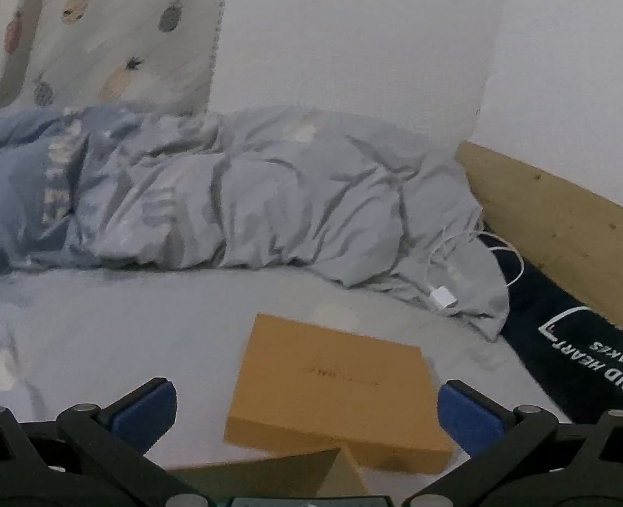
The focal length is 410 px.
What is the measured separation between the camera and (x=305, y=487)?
354 mm

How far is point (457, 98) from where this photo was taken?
137.6 cm

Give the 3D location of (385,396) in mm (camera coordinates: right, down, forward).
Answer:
(98, 185, 512)

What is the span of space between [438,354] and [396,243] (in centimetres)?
30.4

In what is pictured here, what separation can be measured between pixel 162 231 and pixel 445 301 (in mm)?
624

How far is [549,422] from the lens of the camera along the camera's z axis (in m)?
0.082

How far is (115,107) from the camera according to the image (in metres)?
1.040

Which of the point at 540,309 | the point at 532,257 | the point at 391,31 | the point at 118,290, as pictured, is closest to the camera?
the point at 118,290

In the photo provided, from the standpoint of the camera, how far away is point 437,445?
439 mm

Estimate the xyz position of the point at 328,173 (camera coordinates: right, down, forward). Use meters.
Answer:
(0.040, -0.192, 0.985)

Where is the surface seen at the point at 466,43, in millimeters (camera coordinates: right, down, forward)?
(562, -779, 1300)

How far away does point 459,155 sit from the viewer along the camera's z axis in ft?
4.717

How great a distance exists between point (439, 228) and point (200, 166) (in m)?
0.617

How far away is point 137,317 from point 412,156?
2.872ft

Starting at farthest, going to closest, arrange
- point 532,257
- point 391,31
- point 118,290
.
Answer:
1. point 391,31
2. point 532,257
3. point 118,290

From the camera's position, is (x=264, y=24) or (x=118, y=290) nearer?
(x=118, y=290)

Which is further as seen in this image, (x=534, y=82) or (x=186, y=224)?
(x=534, y=82)

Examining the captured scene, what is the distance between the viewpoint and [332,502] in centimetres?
5.8

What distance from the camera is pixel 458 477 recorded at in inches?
2.54

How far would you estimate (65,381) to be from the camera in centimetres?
44.5

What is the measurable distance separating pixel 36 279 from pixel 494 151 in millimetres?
1352

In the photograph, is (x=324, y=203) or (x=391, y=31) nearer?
(x=324, y=203)

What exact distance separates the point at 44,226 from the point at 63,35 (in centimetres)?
69.5
